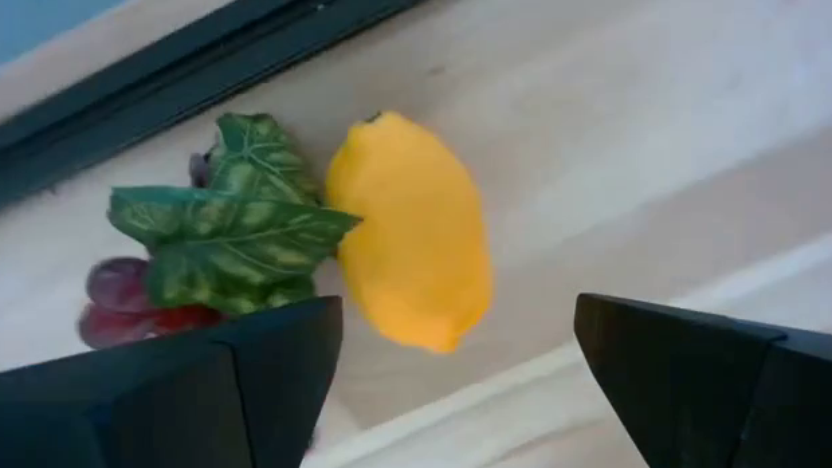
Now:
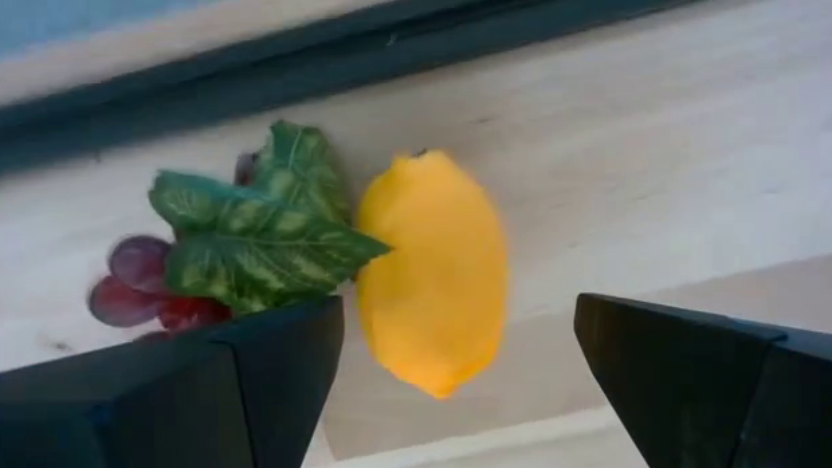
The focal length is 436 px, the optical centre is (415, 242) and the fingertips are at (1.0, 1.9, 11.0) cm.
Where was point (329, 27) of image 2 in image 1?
[250, 3]
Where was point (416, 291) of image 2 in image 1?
[398, 255]
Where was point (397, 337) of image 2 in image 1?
[390, 304]
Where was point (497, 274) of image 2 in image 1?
[474, 222]
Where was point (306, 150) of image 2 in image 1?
[260, 138]
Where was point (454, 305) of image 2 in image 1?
[437, 261]
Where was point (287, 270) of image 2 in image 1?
[265, 261]
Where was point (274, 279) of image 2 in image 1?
[254, 273]
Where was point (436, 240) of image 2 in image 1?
[408, 200]
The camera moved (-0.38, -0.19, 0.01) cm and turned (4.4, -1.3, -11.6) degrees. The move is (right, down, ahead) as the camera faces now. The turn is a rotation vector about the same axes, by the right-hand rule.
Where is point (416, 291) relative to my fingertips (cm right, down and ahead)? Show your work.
In image 1: (398, 255)
Lens distortion: small
Without the rotation = (398, 255) rotated by (-4.4, 1.3, 11.6) degrees = (402, 286)
Shift in x = 402 − 416 = -14 px
Pixels from centre = 402 − 415 = -13 px
Depth = (focal length × move right − pixels from centre × move ahead) ÷ shift = (436 × (-0.38) − (-13) × 0.01) ÷ (-14) = (-165.68 − (-0.13)) ÷ (-14) = -165.55 ÷ (-14) = 11.8 cm
Right of the camera = (x − centre x) × depth ÷ focal length = (416 − 415) × 11.8 ÷ 436 = 0.0 cm
Down from the camera = (y − centre y) × depth ÷ focal length = (291 − 242) × 11.8 ÷ 436 = 1.3 cm
Offset = (right, down, depth) − fingertips = (0.0, 1.3, 11.8) − (1.0, 1.9, 11.0) = (-1.0, -0.6, 0.8) cm
Is that point where the fingertips would close? maybe
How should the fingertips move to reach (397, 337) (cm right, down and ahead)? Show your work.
In image 1: (390, 304)
Lens distortion: small
Without the rotation = (390, 304) rotated by (-4.4, 1.3, 11.6) degrees = (384, 333)
Shift in x = 384 − 397 = -13 px
Pixels from centre = 384 − 415 = -31 px
Depth = (focal length × move right − pixels from centre × move ahead) ÷ shift = (436 × (-0.38) − (-31) × 0.01) ÷ (-13) = (-165.68 − (-0.31)) ÷ (-13) = -165.37 ÷ (-13) = 12.7 cm
Right of the camera = (x − centre x) × depth ÷ focal length = (397 − 415) × 12.7 ÷ 436 = -0.5 cm
Down from the camera = (y − centre y) × depth ÷ focal length = (337 − 242) × 12.7 ÷ 436 = 2.8 cm
Offset = (right, down, depth) − fingertips = (-0.5, 2.8, 12.7) − (1.0, 1.9, 11.0) = (-1.5, 0.9, 1.7) cm
Is that point where the fingertips would close? maybe
